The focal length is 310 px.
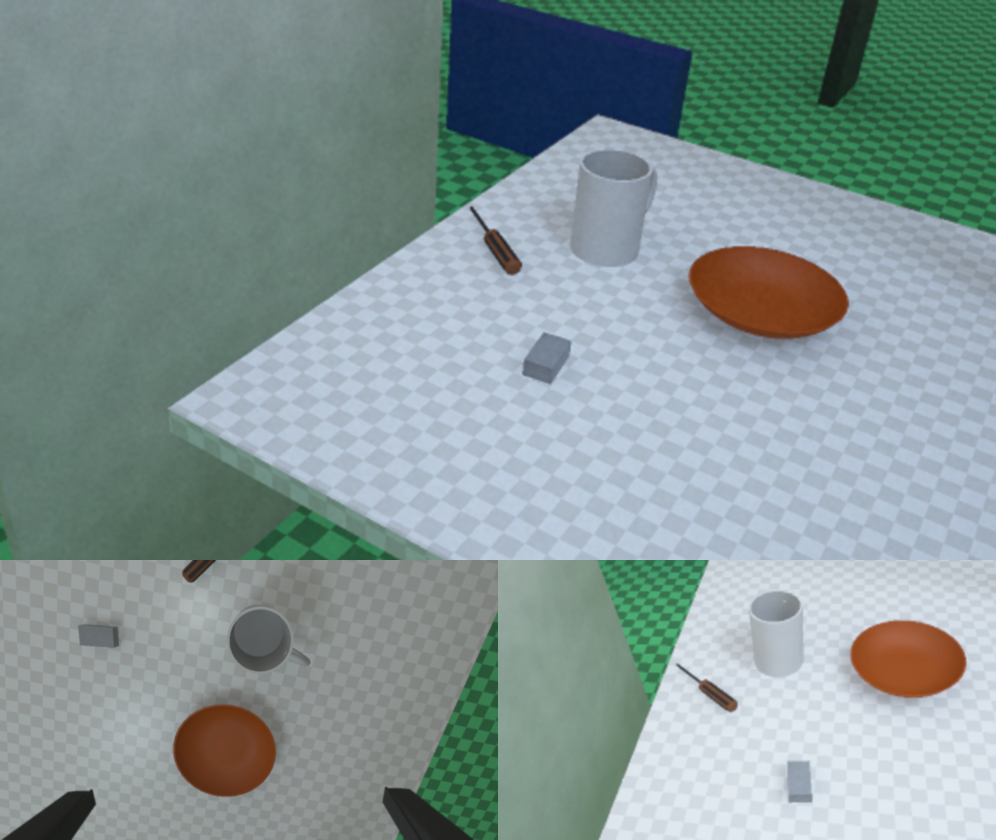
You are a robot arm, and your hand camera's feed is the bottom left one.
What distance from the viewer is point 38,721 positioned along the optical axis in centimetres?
50.6

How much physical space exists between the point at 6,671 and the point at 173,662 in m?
0.259

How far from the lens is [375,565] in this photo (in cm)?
42.9

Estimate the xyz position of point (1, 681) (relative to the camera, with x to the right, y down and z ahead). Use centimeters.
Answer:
(-38.5, -2.8, 48.6)

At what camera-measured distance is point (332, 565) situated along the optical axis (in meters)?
0.430

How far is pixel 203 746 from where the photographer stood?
1.684ft

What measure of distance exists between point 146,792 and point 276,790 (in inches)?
8.93

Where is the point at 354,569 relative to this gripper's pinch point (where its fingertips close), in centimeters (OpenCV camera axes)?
(14.9, -21.4, 32.1)

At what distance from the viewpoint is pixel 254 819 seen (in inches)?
22.13

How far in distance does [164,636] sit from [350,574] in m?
0.280

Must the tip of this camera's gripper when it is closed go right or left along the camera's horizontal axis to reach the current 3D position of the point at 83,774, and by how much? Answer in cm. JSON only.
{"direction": "left", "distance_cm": 28.0}

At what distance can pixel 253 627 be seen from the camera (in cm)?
45.3

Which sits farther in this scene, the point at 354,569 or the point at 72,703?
the point at 72,703

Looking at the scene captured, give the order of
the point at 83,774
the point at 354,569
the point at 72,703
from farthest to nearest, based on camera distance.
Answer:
the point at 83,774
the point at 72,703
the point at 354,569

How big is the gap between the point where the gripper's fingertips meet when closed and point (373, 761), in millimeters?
470

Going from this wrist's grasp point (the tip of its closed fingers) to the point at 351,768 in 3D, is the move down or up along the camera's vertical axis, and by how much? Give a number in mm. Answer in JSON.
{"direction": "down", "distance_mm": 83}

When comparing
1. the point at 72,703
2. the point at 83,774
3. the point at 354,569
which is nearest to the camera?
the point at 354,569

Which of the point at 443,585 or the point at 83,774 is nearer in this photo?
the point at 443,585

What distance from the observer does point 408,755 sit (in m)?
0.519

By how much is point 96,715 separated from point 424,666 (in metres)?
0.515

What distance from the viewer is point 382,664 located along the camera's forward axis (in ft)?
1.548

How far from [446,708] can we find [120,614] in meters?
0.519

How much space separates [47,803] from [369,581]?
25.32 inches

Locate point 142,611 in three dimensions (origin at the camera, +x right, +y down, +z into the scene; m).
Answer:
(-0.154, -0.128, 0.451)

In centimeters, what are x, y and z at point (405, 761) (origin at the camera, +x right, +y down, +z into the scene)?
(26.2, 10.2, 52.2)

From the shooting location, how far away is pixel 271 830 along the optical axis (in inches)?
22.43
